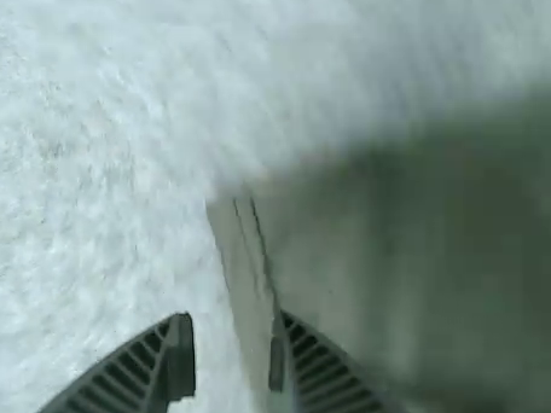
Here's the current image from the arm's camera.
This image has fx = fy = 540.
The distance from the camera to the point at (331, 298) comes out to 0.222 meters.
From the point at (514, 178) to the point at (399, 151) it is 0.044 meters.
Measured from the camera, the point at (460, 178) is 0.223 meters away.
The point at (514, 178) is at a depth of 0.220 meters.
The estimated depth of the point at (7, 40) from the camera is 0.254 meters.
